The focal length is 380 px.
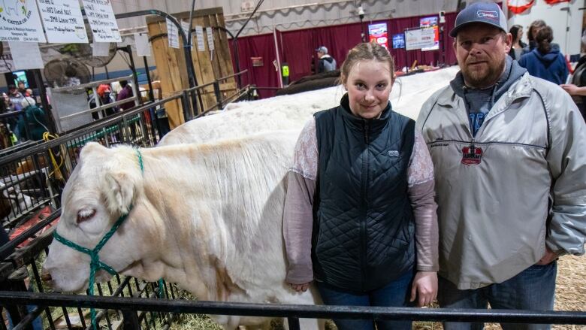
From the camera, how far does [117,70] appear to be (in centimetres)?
2322

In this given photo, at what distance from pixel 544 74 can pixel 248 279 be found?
4804mm

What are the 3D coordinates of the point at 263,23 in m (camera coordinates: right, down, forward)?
(-1.60, -7.63, 20.38)

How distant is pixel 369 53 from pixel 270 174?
881 mm

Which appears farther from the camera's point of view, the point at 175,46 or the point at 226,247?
the point at 175,46

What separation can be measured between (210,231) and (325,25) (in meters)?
19.4

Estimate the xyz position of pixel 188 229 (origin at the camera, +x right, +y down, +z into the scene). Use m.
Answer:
(-0.56, 0.34, 2.00)

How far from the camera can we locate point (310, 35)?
17125 millimetres

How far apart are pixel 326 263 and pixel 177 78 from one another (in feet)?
25.8

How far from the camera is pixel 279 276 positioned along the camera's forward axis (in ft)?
6.82

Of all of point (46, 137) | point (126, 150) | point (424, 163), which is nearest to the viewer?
point (424, 163)

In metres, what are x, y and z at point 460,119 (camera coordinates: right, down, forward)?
(0.76, -0.21, 1.72)

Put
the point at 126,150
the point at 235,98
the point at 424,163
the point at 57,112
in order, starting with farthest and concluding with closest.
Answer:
1. the point at 235,98
2. the point at 57,112
3. the point at 126,150
4. the point at 424,163

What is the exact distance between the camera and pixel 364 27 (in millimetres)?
16516

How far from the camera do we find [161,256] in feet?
6.75

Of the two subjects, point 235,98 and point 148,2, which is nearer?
point 235,98

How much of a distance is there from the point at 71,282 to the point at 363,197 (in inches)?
61.0

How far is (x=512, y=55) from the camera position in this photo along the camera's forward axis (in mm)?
5953

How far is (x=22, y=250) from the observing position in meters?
1.83

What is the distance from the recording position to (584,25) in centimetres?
894

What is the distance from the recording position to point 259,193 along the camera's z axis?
2.10 meters

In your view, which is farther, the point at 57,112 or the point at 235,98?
the point at 235,98

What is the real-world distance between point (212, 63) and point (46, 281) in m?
7.94
